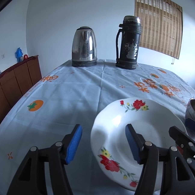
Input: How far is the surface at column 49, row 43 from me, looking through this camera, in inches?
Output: around 63.2in
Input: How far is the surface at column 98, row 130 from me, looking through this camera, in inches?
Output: around 4.9in
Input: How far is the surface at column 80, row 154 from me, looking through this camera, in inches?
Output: around 5.0in
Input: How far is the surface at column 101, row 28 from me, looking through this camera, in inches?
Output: around 53.1in
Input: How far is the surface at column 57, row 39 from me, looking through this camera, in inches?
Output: around 60.7in
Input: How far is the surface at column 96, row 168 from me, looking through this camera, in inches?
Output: around 4.3in
